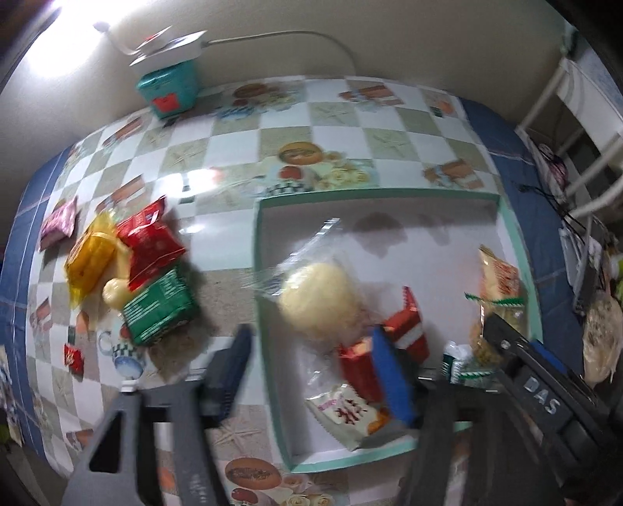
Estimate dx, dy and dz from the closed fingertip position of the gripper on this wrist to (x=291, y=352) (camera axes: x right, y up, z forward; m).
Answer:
(-0.015, -0.035, 0.057)

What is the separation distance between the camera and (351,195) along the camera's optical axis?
20.8 cm

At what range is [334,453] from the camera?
0.157m

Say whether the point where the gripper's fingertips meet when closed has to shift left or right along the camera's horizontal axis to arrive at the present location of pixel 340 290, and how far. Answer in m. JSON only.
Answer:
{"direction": "right", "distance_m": 0.021}

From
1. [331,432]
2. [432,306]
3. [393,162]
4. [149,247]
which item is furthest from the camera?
[393,162]

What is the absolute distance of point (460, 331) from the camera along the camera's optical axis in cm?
19.6

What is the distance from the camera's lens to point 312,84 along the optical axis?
29.3 centimetres

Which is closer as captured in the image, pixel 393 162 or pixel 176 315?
pixel 176 315

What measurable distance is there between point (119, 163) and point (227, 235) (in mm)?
246

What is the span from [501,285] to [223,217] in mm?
279

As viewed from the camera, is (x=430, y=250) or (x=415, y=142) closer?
(x=430, y=250)

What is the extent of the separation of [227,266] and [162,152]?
204 millimetres

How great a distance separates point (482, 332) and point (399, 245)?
0.114m

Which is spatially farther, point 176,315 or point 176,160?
point 176,160

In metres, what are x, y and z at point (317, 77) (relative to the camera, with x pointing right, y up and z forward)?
(0.011, 0.309, 0.298)

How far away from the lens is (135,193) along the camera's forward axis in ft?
0.761

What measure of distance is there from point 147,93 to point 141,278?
278mm

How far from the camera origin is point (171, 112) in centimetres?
27.2

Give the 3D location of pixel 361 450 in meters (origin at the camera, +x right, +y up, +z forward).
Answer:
(0.043, -0.153, 0.154)

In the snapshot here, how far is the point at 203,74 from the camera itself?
0.271m

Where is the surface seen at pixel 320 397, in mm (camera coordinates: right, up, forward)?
(8, -98, 162)

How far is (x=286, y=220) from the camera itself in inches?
8.43

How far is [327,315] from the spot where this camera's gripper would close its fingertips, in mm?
28

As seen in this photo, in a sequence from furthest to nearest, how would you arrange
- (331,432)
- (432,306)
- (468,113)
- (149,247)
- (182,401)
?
(468,113)
(432,306)
(149,247)
(331,432)
(182,401)

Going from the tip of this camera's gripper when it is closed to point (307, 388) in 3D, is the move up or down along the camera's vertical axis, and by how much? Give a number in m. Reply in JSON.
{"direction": "down", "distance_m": 0.064}

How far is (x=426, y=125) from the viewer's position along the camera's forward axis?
27.9cm

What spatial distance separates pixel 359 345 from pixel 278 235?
12.0 centimetres
